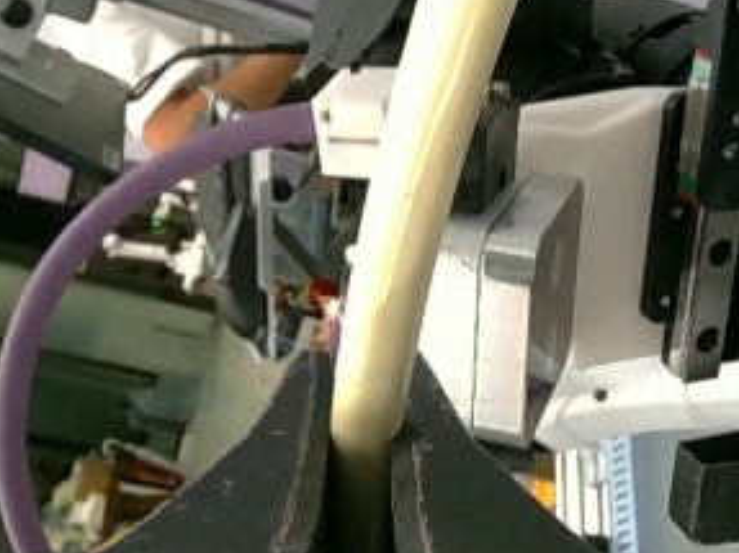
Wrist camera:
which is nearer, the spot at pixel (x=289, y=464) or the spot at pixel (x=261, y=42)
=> the spot at pixel (x=289, y=464)
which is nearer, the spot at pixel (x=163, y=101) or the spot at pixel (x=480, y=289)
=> the spot at pixel (x=480, y=289)
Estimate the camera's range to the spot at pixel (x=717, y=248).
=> 21 cm
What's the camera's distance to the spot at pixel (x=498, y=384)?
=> 18 cm
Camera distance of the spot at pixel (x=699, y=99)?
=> 19 cm
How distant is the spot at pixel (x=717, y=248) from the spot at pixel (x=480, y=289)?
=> 6 cm
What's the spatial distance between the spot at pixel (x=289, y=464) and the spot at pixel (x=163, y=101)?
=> 75 cm
